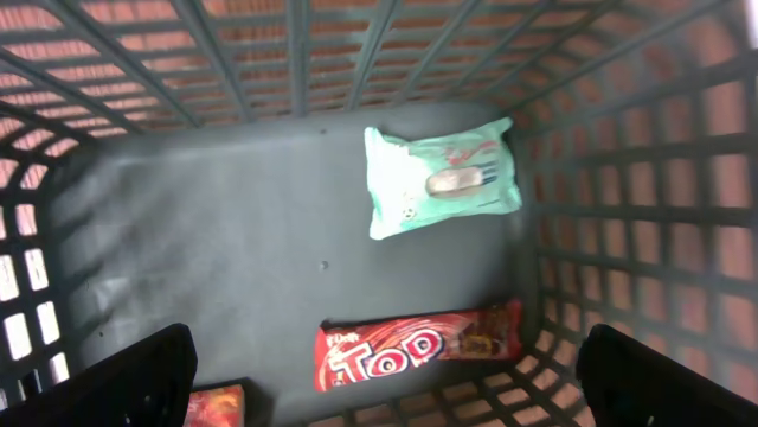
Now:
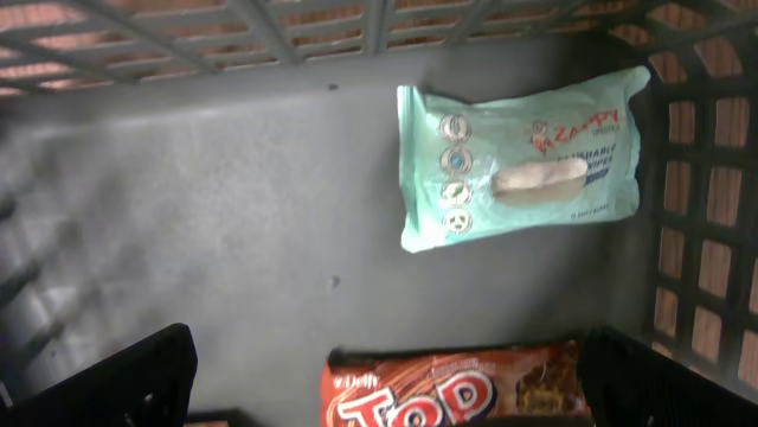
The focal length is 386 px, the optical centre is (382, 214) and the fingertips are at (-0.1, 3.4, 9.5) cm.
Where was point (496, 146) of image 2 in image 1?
[426, 161]
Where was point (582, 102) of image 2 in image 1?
[475, 138]
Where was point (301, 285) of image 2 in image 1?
[299, 269]
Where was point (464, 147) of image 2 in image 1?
[407, 163]
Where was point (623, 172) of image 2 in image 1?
[506, 179]
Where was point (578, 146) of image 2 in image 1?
[475, 161]
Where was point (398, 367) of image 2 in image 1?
[373, 327]
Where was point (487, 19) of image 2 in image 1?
[416, 89]
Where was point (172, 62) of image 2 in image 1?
[226, 112]
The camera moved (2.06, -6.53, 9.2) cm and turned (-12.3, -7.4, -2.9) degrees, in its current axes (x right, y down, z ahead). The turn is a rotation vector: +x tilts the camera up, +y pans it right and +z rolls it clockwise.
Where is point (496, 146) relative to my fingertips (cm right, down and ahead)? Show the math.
In image 1: (426, 161)
Lens distortion: small
Without the rotation = (426, 161) rotated by (12.3, 7.4, 2.9) degrees = (487, 74)
Disparity in y = 74 - 146 = -72 px
Pixels from centre = 74 - 214 = -140 px
Depth = (focal length × move down - pixels from centre × move ahead) / disparity = (386 × (-6.53) - (-140) × 9.2) / (-72) = (-2520.58 - (-1288)) / (-72) = -1232.58 / (-72) = 17.1 cm
Right of the camera = (x - centre x) × depth / focal length = (496 - 382) × 17.1 / 386 = 5.1 cm
Down from the camera = (y - centre y) × depth / focal length = (146 - 214) × 17.1 / 386 = -3.0 cm
From the fingertips = (right, down, depth) - fingertips = (5.1, -3.0, 17.1) - (-0.1, 3.4, 9.5) = (5.2, -6.4, 7.6) cm
Between the fingers? no
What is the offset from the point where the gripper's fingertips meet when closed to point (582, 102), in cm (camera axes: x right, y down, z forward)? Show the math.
In image 1: (475, 138)
Lens distortion: small
Without the rotation = (475, 138) rotated by (12.3, 7.4, 2.9) degrees = (545, 48)
Disparity in y = 48 - 102 = -54 px
Pixels from centre = 48 - 214 = -166 px
Depth = (focal length × move down - pixels from centre × move ahead) / disparity = (386 × (-6.53) - (-166) × 9.2) / (-54) = (-2520.58 - (-1527.2)) / (-54) = -993.38 / (-54) = 18.4 cm
Right of the camera = (x - centre x) × depth / focal length = (582 - 382) × 18.4 / 386 = 9.5 cm
Down from the camera = (y - centre y) × depth / focal length = (102 - 214) × 18.4 / 386 = -5.3 cm
From the fingertips = (right, down, depth) - fingertips = (9.5, -5.3, 18.4) - (-0.1, 3.4, 9.5) = (9.6, -8.7, 8.9) cm
Between the fingers? no
